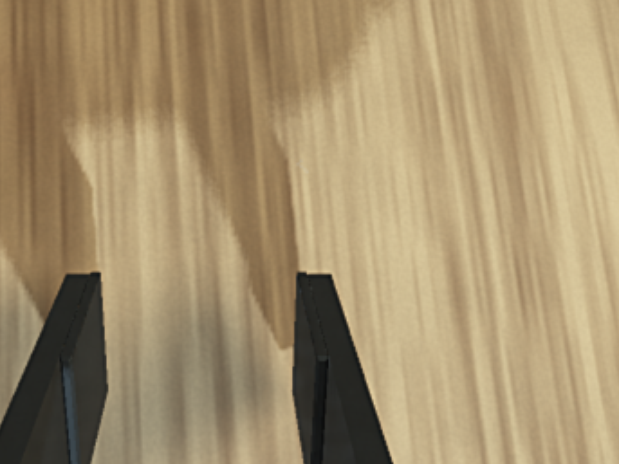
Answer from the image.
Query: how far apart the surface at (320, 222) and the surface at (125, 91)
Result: Somewhere around 1.8 inches.
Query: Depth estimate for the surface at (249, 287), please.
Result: That's 5.3 inches.
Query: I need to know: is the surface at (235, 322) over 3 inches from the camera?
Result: yes
